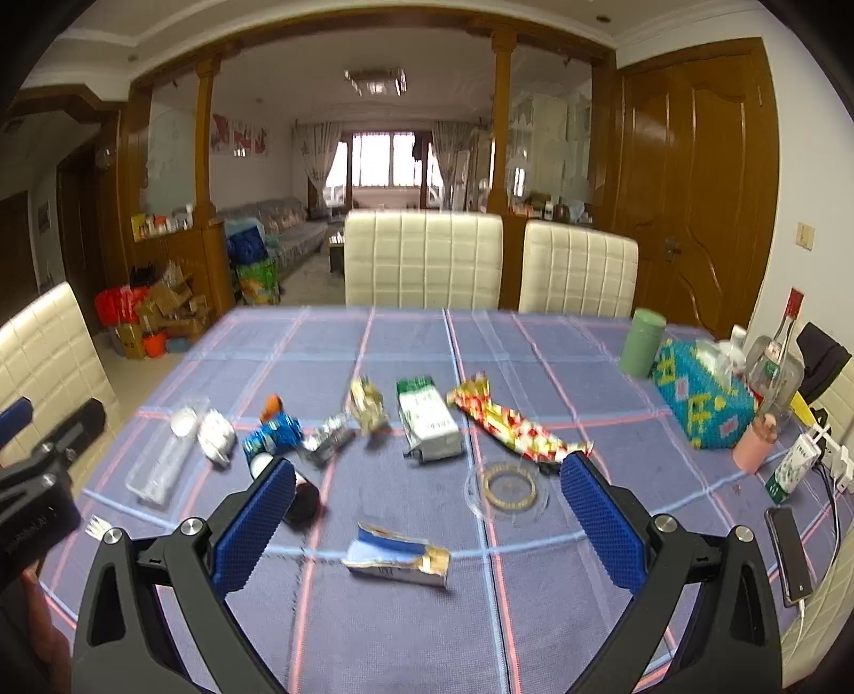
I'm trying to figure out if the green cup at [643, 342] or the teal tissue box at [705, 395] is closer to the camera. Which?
teal tissue box
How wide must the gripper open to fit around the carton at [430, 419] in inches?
2.2
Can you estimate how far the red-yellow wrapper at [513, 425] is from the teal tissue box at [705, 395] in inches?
11.8
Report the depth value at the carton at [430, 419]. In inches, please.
13.8
